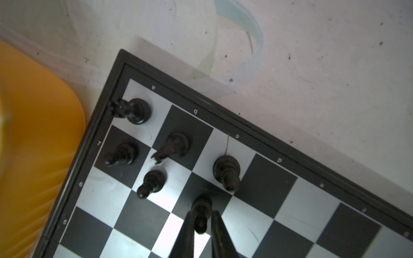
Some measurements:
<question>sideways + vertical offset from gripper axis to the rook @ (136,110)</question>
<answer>left: 4.3 cm and up: 5.8 cm</answer>
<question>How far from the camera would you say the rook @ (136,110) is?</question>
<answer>9.8 cm</answer>
